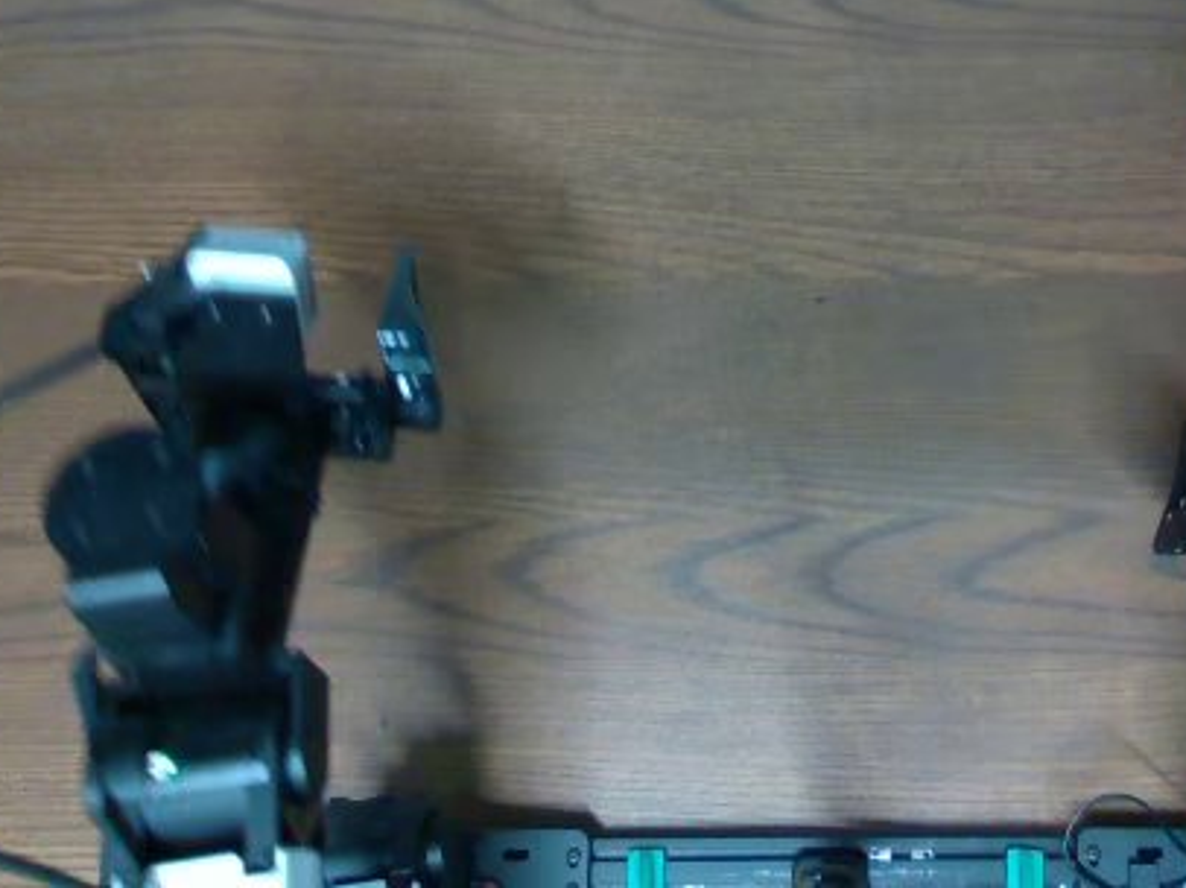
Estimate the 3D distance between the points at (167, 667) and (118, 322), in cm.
16.0
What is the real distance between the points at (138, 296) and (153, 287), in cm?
0.8
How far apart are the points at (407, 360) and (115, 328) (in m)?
0.12
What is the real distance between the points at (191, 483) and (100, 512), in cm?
3.2
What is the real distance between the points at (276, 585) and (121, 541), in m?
0.09
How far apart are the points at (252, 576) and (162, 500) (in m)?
0.08
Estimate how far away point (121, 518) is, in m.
0.47
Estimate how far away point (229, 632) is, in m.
0.50
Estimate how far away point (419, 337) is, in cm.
59.4
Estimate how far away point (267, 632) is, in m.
0.54
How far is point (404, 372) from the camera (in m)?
0.61
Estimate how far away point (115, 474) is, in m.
0.48
